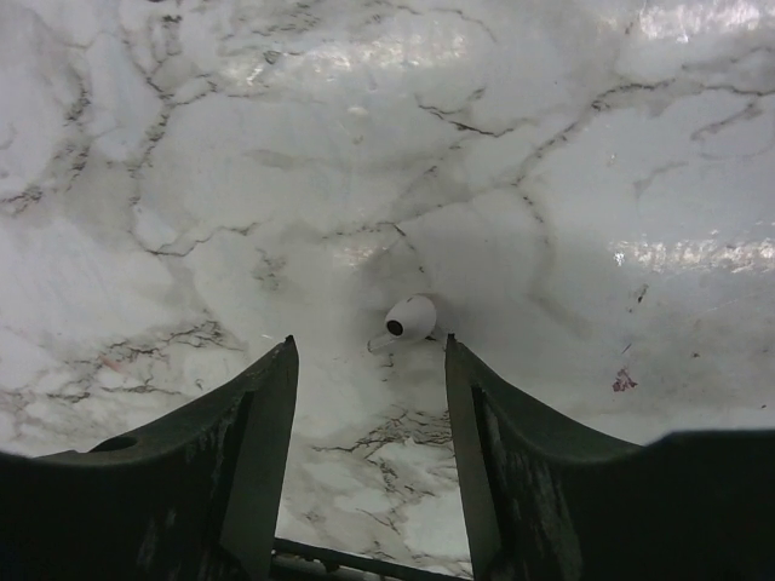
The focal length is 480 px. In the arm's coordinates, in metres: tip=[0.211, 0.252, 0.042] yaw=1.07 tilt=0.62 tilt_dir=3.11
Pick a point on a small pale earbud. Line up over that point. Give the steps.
Small pale earbud: at (409, 321)
Spot straight below the gripper: (383, 340)
Error right in the image ≈ 0.007 m
Error up in the image ≈ 0.005 m
Image right, in the arm's axes = (cos(yaw), sin(yaw)) = (cos(1.07), sin(1.07)) = (0.480, 0.877)
Image up, in the arm's axes = (-sin(yaw), cos(yaw)) = (-0.877, 0.480)
Move = error right · image right + error up · image up = 0.007 · (0.480, 0.877) + 0.005 · (-0.877, 0.480) = (-0.001, 0.009) m
Target = tip + move = (0.211, 0.252) + (-0.001, 0.009) = (0.210, 0.261) m
Length of the move = √((-0.001)² + 0.009²) = 0.009 m
Already lined up (within 0.02 m)? 0.009 < 0.02, so yes
